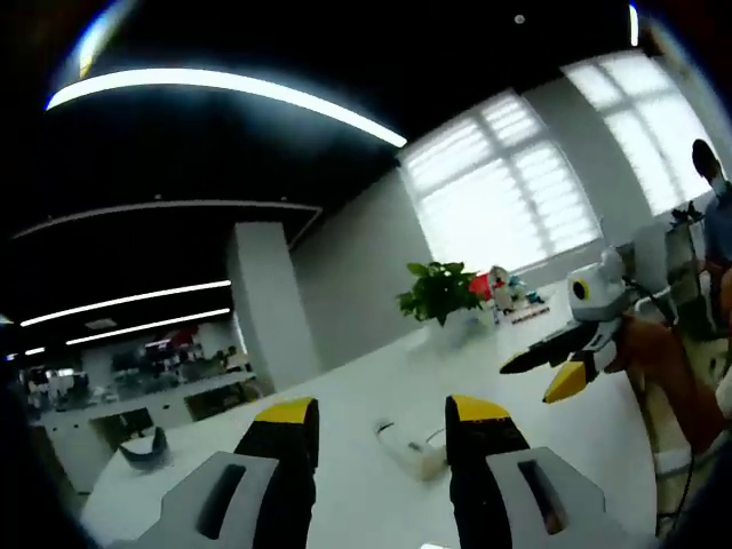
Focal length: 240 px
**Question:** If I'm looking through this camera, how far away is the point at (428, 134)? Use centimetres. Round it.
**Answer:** 234 centimetres

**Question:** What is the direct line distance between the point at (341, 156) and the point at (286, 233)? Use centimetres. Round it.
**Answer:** 161 centimetres

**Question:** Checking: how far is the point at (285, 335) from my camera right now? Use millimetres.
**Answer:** 2661 millimetres

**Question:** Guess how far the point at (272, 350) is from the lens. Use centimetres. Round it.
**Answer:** 248 centimetres

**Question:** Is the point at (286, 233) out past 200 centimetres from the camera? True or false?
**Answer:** true

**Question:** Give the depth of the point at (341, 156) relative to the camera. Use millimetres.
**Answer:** 2548 millimetres

